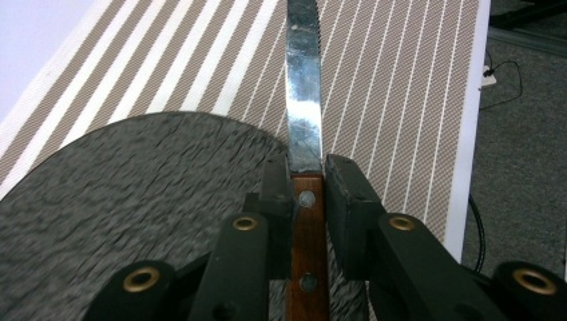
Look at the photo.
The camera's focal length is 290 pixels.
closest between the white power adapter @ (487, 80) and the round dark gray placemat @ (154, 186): the round dark gray placemat
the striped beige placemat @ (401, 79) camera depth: 20.3 centimeters
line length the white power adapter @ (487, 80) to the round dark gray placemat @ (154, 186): 107.1 centimeters
